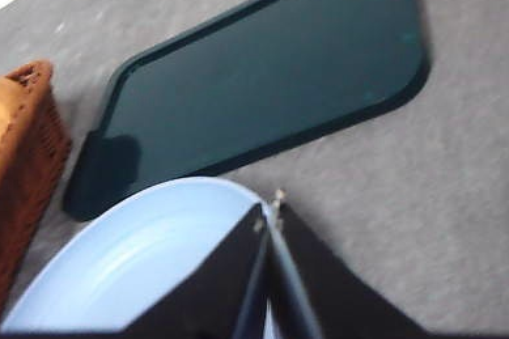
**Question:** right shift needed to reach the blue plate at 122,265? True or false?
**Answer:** false

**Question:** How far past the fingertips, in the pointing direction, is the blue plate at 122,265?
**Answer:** 17.4 centimetres

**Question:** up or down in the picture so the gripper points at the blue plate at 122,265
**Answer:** down

